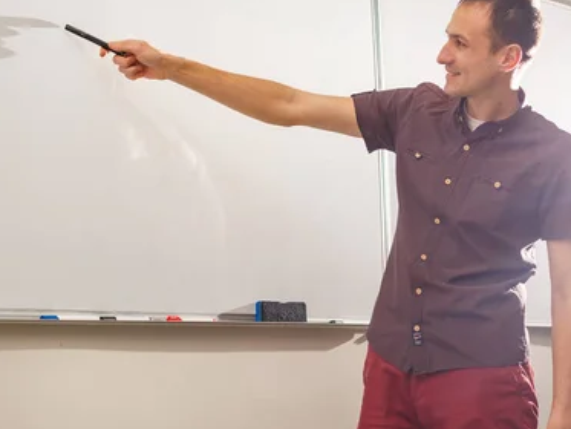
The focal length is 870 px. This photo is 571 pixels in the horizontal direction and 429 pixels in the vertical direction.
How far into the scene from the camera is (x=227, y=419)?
1963 millimetres

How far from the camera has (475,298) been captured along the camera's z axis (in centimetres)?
146

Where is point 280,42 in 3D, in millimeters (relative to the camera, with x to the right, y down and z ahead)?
(-11, -425, 2154)

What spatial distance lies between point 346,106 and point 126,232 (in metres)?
0.57

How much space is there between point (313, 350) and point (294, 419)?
172mm

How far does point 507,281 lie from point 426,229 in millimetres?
164

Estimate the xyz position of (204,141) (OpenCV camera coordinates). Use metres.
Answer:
(-0.19, -0.17, 2.00)

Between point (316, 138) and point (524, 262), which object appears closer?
point (524, 262)

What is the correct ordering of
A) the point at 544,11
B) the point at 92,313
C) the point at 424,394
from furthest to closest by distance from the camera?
the point at 544,11 > the point at 92,313 > the point at 424,394

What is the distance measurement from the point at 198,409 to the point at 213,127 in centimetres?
64

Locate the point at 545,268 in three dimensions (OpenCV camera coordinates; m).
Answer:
(0.77, 0.16, 2.56)

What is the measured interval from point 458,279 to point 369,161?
32.9 inches

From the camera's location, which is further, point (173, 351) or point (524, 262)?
point (173, 351)

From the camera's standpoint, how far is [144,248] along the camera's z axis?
6.16ft

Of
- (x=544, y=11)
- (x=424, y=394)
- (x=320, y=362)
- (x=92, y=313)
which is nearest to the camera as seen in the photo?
(x=424, y=394)

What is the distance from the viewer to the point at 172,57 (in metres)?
1.58

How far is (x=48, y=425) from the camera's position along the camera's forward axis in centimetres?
174

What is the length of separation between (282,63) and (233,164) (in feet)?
0.98

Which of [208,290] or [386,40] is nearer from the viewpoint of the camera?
[208,290]

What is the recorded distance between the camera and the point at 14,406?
1707 millimetres

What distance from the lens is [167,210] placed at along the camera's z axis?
193cm

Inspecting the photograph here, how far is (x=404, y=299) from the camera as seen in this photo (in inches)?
59.1

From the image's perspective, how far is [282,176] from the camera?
211 centimetres
